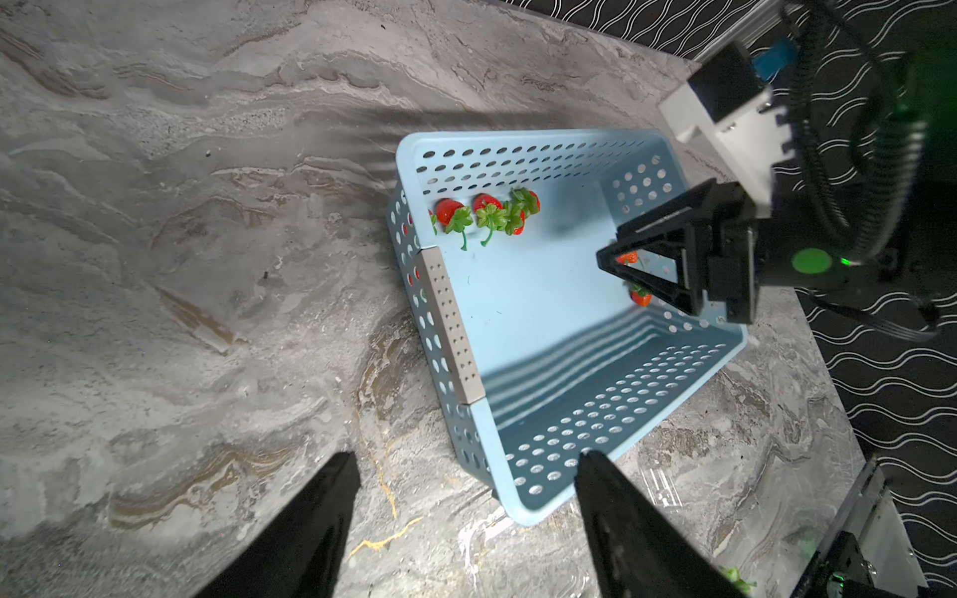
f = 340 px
**Question:** where's the strawberry at pixel column 453, row 215 from the tool tip, lateral vertical and depth
**Answer:** 15 mm left, 11 mm up, 209 mm forward

**Question:** Please estimate how far the blue basket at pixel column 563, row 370 lies ahead of the gripper tips along its pointing axis.
**Answer:** 181 mm

**Question:** left or right of the jaws: the blue basket
**Answer:** right

